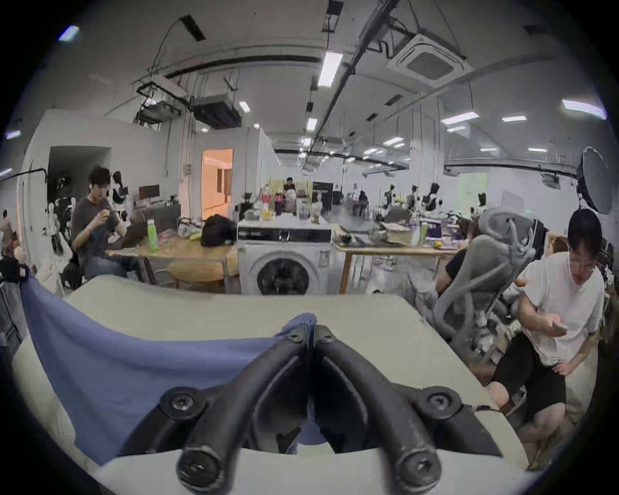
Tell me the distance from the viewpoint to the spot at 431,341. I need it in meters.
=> 0.561
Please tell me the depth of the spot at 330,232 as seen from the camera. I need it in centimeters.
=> 111.3
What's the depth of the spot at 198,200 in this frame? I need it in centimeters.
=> 518.9
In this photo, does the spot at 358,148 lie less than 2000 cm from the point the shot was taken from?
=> yep
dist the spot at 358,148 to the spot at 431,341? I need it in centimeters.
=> 834.3
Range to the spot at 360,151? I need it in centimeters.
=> 722.9
